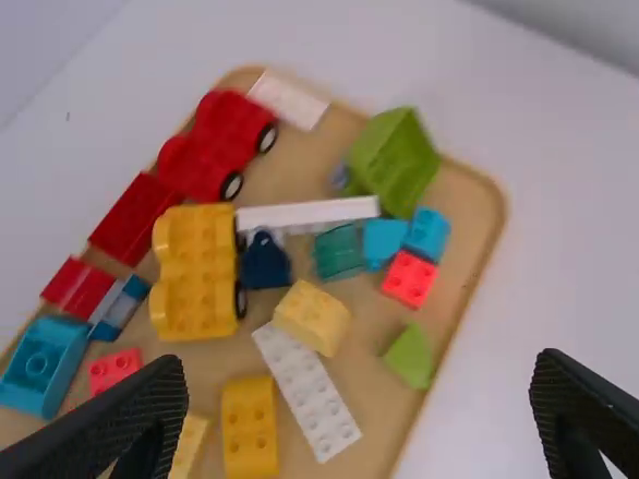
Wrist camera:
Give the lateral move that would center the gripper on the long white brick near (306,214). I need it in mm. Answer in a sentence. In the left-right direction, the long white brick near (306,214) is displaced from the claw by 37mm to the left.
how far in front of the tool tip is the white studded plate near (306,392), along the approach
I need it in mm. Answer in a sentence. For the fingertips to be even with the white studded plate, the arm must advance 140mm.
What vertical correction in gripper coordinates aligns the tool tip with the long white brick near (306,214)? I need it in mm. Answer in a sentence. The TCP, moving up or down in the gripper's own frame to center on the long white brick near (306,214), needs to go 55mm down.
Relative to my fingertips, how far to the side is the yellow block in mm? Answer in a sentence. With respect to the gripper tips, the lateral displacement of the yellow block is 31mm to the left.
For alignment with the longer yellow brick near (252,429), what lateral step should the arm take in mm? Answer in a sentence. The off-center distance of the longer yellow brick near (252,429) from the gripper centerline is 69mm to the left.
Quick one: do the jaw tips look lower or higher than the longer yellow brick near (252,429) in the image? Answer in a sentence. In the image, the jaw tips appear higher than the longer yellow brick near (252,429).
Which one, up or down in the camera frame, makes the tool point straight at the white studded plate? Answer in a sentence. In the wrist camera frame, the gripper points at the white studded plate by going down.
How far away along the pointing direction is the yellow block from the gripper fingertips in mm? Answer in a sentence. Ignoring sideways offset, the yellow block is ahead of the fingertips along the gripper's pointing direction by 157mm.
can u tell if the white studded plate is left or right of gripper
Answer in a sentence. Aligning the TCP with the white studded plate requires a shift to the left.
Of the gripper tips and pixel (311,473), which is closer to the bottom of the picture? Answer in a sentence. Pixel (311,473) is closer to the bottom edge than the gripper tips.
